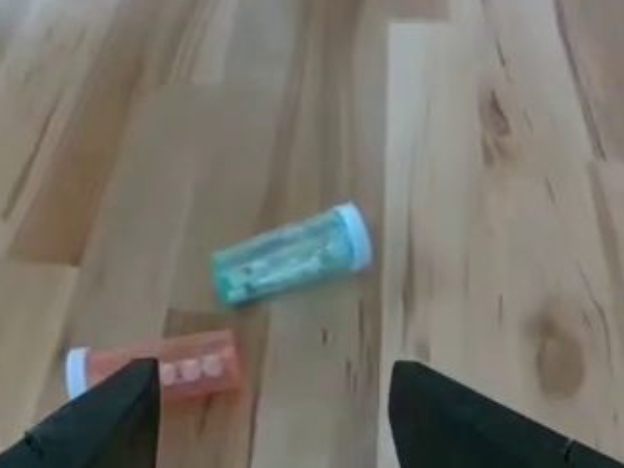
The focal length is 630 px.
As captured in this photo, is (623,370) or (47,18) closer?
(623,370)

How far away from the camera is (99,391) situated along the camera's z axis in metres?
0.085

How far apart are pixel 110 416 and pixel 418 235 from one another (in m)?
0.212

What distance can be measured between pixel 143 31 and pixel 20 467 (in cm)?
34.1

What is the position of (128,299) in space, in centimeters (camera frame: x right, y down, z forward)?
(-7.8, 2.8, 25.6)

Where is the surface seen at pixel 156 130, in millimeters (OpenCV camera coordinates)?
(-80, -53, 316)

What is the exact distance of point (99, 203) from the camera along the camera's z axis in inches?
11.32

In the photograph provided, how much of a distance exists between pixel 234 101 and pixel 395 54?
89mm

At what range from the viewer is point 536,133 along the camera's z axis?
30.9cm

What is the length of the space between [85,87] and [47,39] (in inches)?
2.19

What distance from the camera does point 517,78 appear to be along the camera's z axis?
33.2cm

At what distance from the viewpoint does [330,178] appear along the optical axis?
0.967ft

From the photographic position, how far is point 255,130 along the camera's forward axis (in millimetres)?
314

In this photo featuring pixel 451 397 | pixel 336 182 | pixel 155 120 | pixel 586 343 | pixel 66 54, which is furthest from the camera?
pixel 66 54

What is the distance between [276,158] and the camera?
0.303 m

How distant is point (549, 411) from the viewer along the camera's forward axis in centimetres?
23.0

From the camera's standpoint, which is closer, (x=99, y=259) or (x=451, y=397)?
(x=451, y=397)
